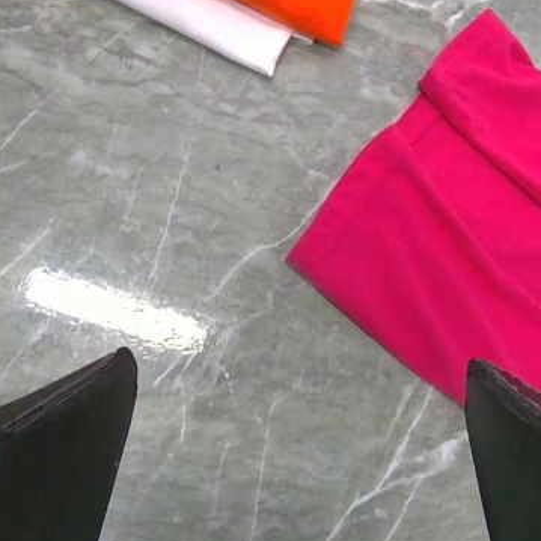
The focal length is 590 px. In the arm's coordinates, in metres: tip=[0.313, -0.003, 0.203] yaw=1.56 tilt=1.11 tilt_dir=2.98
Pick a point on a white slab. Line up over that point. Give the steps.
White slab: at (196, 12)
Spot straight below the gripper: (214, 400)
Error right in the picture ≈ -0.024 m
Error up in the picture ≈ 0.224 m
Picture right, in the arm's axes = (cos(yaw), sin(yaw)) = (cos(1.56), sin(1.56)) = (0.011, 1.000)
Picture up, in the arm's axes = (-sin(yaw), cos(yaw)) = (-1.000, 0.011)
Move = error right * picture right + error up * picture up = -0.024 * (0.011, 1.000) + 0.224 * (-1.000, 0.011) = (-0.224, -0.022) m
Goal = tip + move = (0.313, -0.003) + (-0.224, -0.022) = (0.089, -0.025) m
Distance to move = sqrt((-0.224)^2 + (-0.022)^2) = 0.225 m
Lined up before the move (within 0.02 m)? 0.225 >= 0.02, so no
